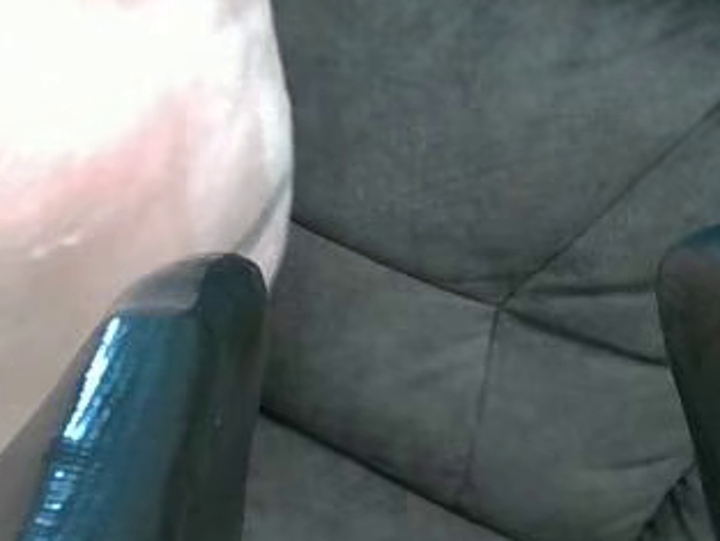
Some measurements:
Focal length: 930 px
<question>camera to pixel (304, 275) distance pls</question>
<answer>51.1 cm</answer>
<question>what is distance between pixel (304, 275) and pixel (175, 42)</question>
<answer>28.8 cm</answer>
<question>Check the photo: how much farther is pixel (564, 321) than pixel (79, 203)?</question>
<answer>29.8 cm</answer>
<question>What's the depth of pixel (175, 42) in this frame?</question>
<answer>23.0 cm</answer>
